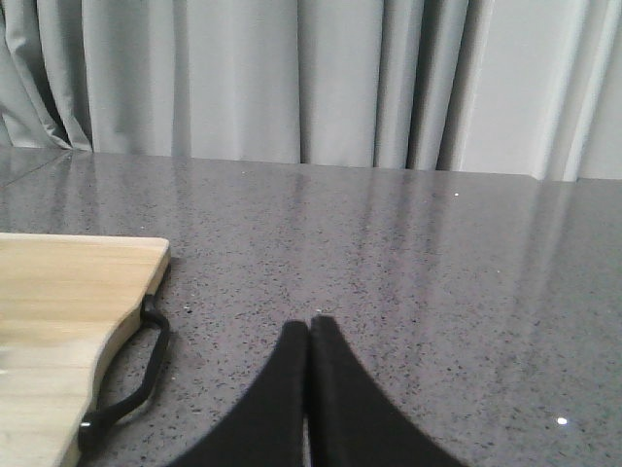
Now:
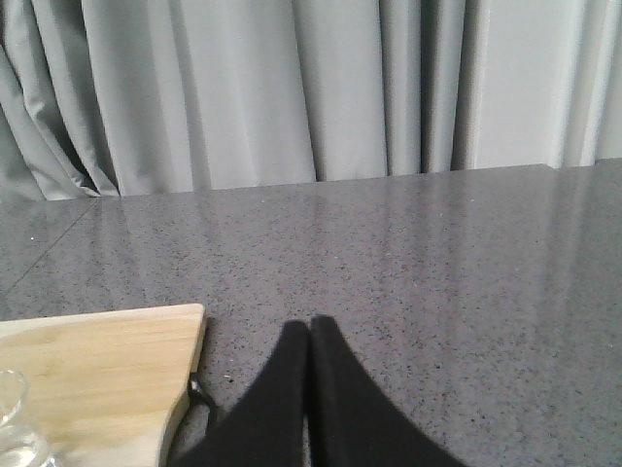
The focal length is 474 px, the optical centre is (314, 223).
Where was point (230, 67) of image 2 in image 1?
[227, 33]
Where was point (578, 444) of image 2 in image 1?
[560, 400]
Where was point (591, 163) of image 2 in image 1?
[573, 180]
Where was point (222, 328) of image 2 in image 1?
[185, 267]
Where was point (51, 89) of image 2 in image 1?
[35, 26]
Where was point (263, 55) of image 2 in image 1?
[263, 25]
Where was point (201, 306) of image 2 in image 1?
[166, 241]
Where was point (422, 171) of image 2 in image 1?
[407, 167]
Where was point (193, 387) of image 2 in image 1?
[147, 309]
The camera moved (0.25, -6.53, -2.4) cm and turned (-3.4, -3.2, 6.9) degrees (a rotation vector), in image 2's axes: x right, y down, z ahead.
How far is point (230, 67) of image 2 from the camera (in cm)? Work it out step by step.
Match in image 1: (227, 33)
Lens distortion: small
With the camera's turn undone = (227, 33) rotated by (3.4, 3.2, -6.9) degrees = (228, 12)
Disparity in y = 12 - 67 = -55 px
Pixels from centre = 12 - 223 = -211 px
Depth = (focal length · move down - pixels from centre · move ahead) / disparity = (474 · (-6.53) - (-211) · (-2.4)) / (-55) = (-3095.22 - 506.4) / (-55) = -3601.62 / (-55) = 65.5 cm
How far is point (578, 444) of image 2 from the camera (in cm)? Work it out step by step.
Match in image 1: (560, 400)
Lens distortion: small
With the camera's turn undone = (560, 400) rotated by (3.4, 3.2, -6.9) degrees = (608, 341)
Disparity in y = 341 - 444 = -103 px
Pixels from centre = 341 - 223 = 118 px
Depth = (focal length · move down - pixels from centre · move ahead) / disparity = (474 · (-6.53) - 118 · (-2.4)) / (-103) = (-3095.22 - (-283.2)) / (-103) = -2812.02 / (-103) = 27.3 cm
